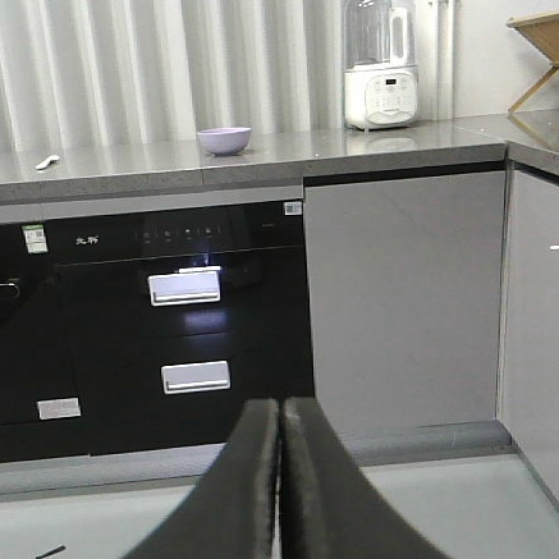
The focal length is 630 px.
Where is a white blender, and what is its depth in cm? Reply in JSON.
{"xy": [380, 60], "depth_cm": 185.1}
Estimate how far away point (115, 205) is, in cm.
144.0
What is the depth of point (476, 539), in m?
1.42
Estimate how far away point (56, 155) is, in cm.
174.2
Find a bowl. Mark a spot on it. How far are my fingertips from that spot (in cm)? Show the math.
Where the fingertips would meet: at (282, 445), depth ≈ 12.0 cm
Bowl: at (221, 141), depth ≈ 152.6 cm
Ahead = object depth - fingertip depth = 152.6 - 12.0 = 140.6 cm
Right of the fingertips ≈ -14.5 cm
Down from the fingertips ≈ -38.1 cm
Total distance = sqrt(ahead^2 + right^2 + down^2) = sqrt(140.6^2 + (-14.5)^2 + (-38.1)^2) = 146.4 cm
